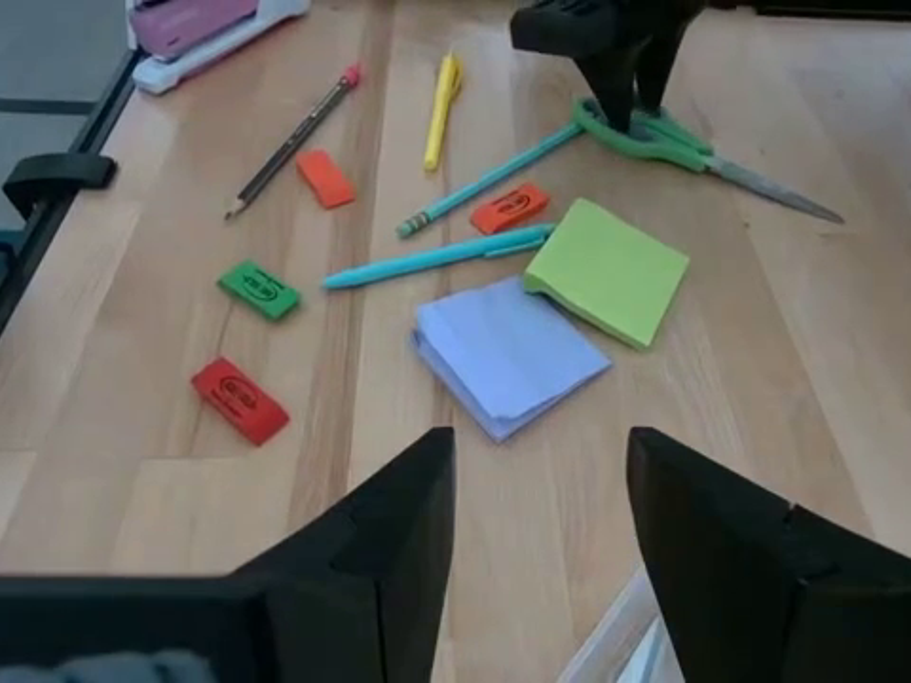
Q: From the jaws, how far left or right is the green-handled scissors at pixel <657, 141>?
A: 11 cm right
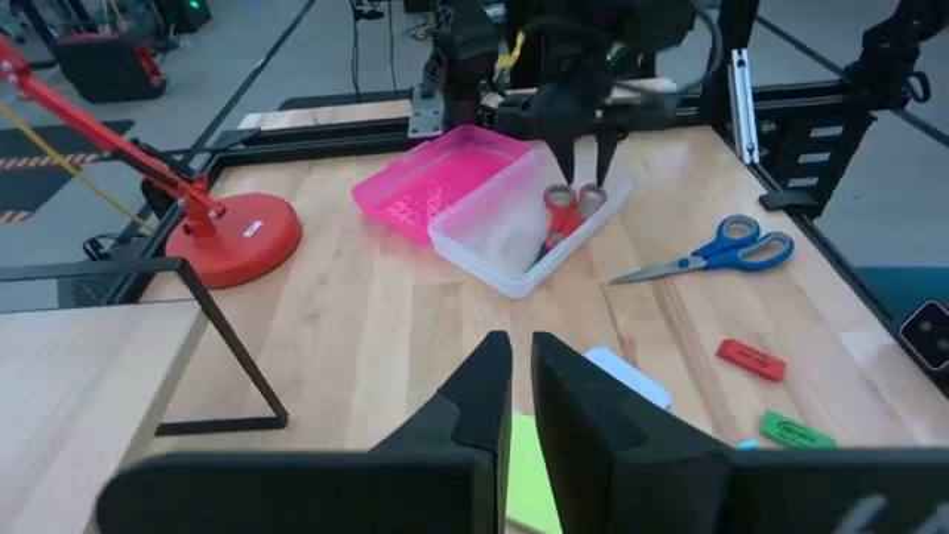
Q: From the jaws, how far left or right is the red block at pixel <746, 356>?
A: 21 cm right
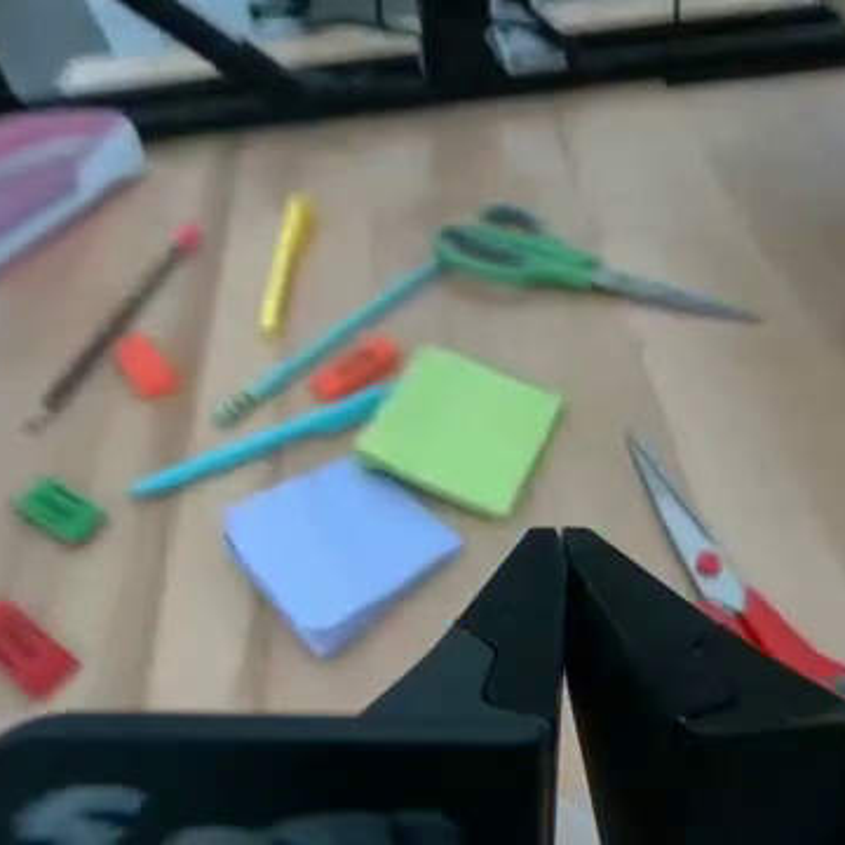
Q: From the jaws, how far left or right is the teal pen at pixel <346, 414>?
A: 8 cm left
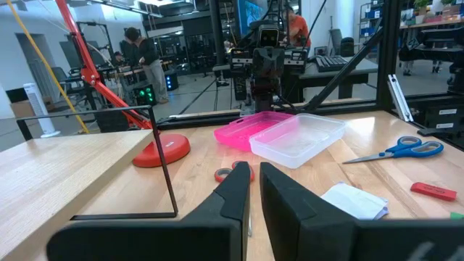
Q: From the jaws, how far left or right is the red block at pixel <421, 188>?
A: 27 cm right
